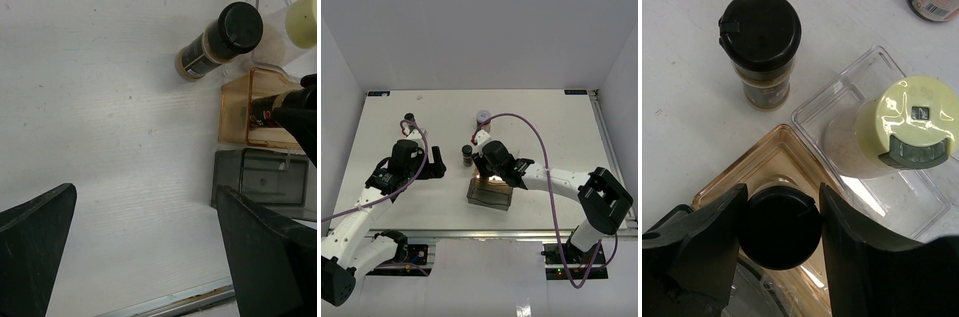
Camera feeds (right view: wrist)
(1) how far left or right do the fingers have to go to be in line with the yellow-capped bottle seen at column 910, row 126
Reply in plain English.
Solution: The lateral offset of the yellow-capped bottle seen at column 910, row 126 from the gripper fingertips is 6.4 centimeters to the right.
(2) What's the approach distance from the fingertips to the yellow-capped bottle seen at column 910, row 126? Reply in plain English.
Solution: Projected onto the approach axis, the distance from the fingertips to the yellow-capped bottle seen at column 910, row 126 comes to 1.2 centimeters.
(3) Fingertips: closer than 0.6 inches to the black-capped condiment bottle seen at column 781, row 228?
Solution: Nope.
